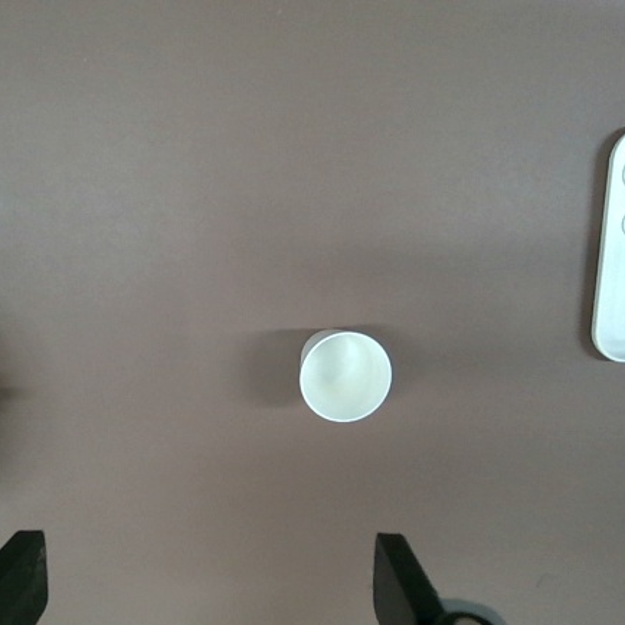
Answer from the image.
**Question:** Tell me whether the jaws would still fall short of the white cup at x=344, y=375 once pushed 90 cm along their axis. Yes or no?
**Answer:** no

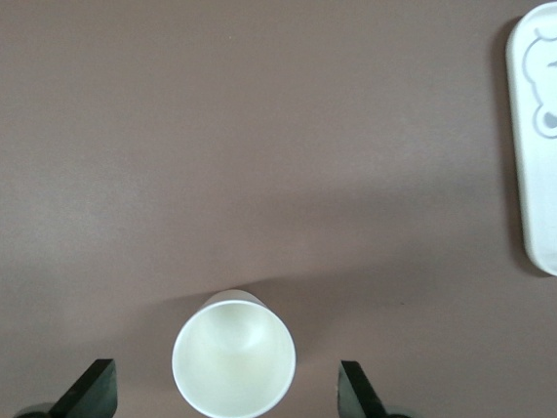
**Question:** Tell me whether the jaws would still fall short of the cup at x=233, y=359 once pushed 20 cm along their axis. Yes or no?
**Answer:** no

